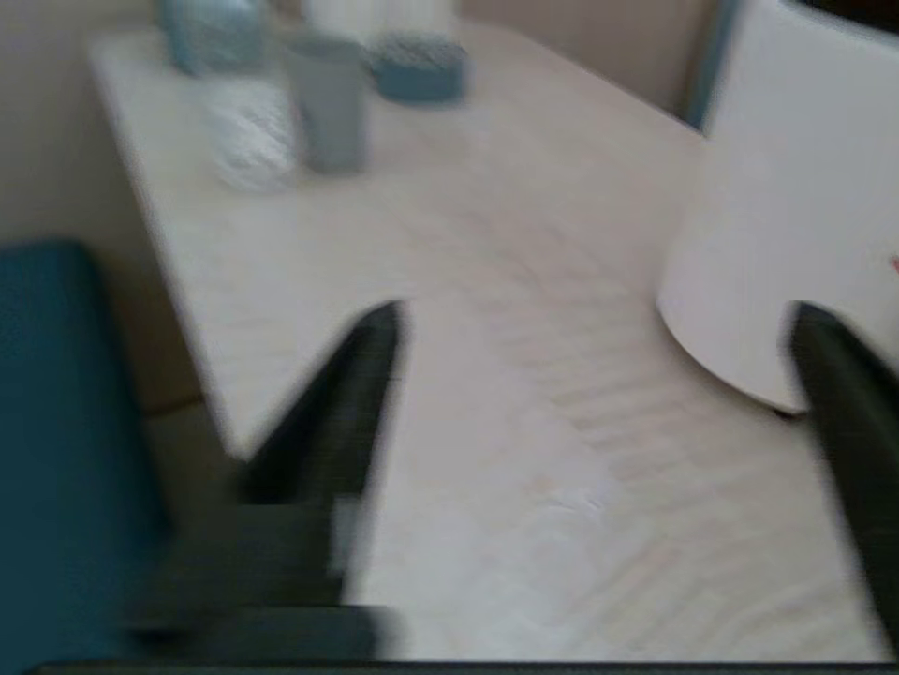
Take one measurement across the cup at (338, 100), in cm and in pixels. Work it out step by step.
Physical size ≈ 6.6 cm
Endpoints: (296, 104), (364, 98)
Size in the image = √((364 − 296)² + (104 − 98)²) = 68 px
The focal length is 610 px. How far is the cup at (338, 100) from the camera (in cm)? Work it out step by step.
Distance = focal length × physical size ÷ size in the image = 610 × 6.6 ÷ 68 = 59.2 cm
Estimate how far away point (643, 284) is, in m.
0.569
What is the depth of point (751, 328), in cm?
41.3
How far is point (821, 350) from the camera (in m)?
0.128
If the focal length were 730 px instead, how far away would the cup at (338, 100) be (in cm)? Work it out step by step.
Distance = focal length × physical size ÷ size in the image = 730 × 6.6 ÷ 68 = 70.9 cm
